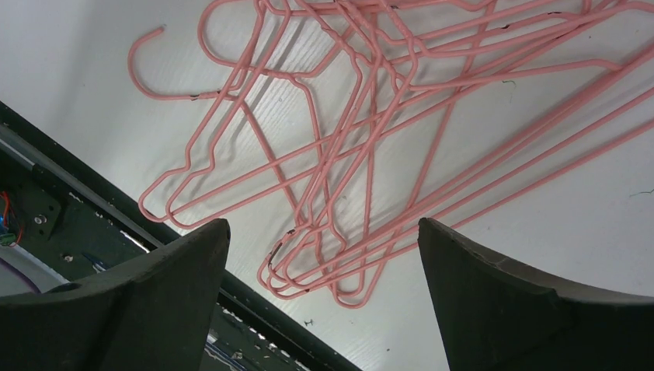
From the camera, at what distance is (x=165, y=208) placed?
0.35 m

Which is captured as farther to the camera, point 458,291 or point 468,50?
point 468,50

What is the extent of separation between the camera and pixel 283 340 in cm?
38.2

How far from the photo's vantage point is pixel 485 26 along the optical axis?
0.24 meters

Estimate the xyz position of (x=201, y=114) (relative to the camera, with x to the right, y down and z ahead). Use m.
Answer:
(-0.115, -0.065, 0.307)

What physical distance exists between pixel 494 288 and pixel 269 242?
0.904 feet

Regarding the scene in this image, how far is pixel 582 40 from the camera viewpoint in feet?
0.77

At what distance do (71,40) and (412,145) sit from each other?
0.33 metres

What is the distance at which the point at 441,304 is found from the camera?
0.401 ft

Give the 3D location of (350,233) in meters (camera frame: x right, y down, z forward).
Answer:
(0.022, 0.045, 0.317)

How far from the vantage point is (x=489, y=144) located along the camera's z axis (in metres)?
0.27

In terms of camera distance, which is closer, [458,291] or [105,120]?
[458,291]

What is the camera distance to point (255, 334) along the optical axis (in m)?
0.38

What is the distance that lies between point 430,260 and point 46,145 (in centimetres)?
41.4

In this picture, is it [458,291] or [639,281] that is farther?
[639,281]

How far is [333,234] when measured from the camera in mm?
321

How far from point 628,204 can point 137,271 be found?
0.34 m

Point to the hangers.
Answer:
[363,138]
